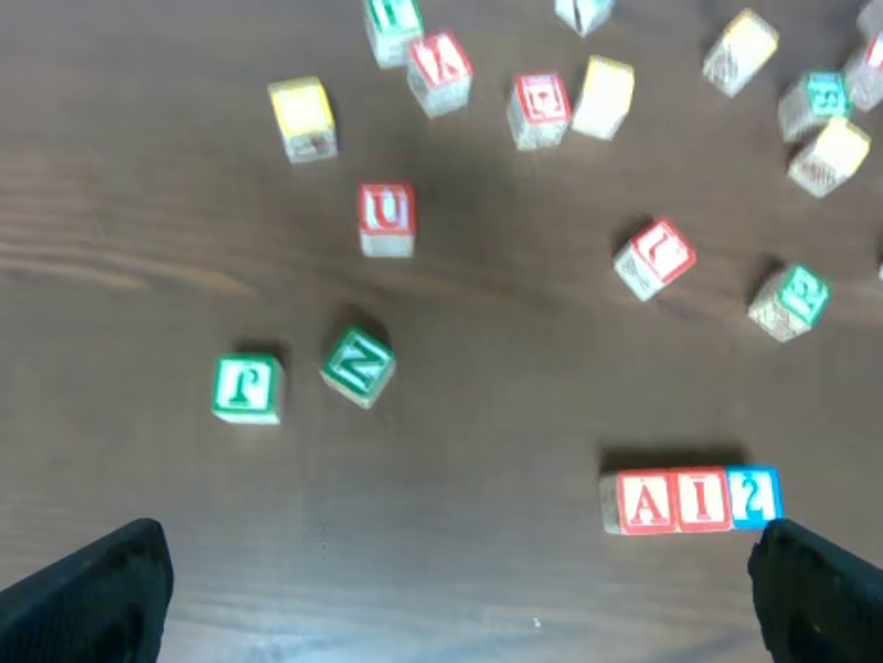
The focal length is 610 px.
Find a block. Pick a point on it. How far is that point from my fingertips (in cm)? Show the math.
Where the fingertips would meet: pixel (450, 557), depth ~ 9.5 cm
Block: pixel (746, 46), depth ~ 40.5 cm
Forward = object depth - fingertip depth = 40.5 - 9.5 = 31.0 cm
Right of the fingertips ~ 19.5 cm
Down from the fingertips ~ -23.0 cm
Straight-line distance = sqrt(forward**2 + right**2 + down**2) = sqrt(31.0**2 + 19.5**2 + (-23.0)**2) = 43.2 cm
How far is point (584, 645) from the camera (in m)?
0.33
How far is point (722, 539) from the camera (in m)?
0.35
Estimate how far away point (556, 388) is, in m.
0.36
